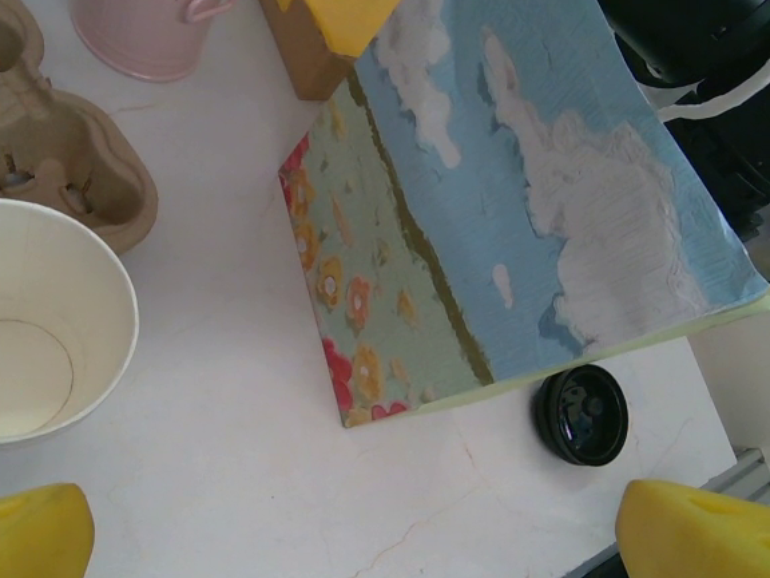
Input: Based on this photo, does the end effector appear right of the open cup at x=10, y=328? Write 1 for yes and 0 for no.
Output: 1
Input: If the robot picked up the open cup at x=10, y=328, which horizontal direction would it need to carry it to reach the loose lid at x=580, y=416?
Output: Right.
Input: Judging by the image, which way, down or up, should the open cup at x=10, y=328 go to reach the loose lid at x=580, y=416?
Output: Down.
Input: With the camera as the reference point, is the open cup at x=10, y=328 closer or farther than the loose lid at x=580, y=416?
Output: Closer.
